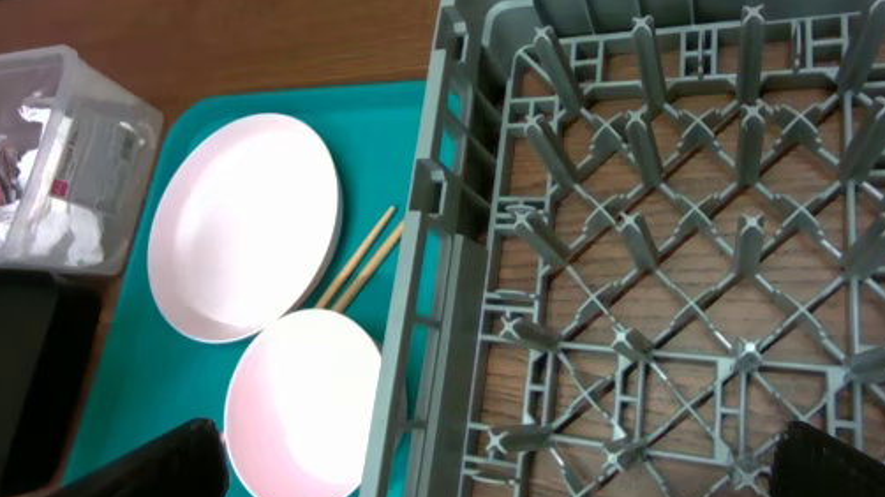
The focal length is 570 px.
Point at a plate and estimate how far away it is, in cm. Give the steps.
Pixel: (247, 214)
Edge pixels: (185, 333), (304, 125)
Apparent size = √((304 - 185)² + (333 - 125)²) = 240 px
Physical size ≈ 18.5 cm
Depth = focal length × physical size / apparent size = 570 × 18.5 / 240 = 43.9 cm
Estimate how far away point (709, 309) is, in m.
0.322
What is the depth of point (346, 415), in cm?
38.4
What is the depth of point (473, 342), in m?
0.347
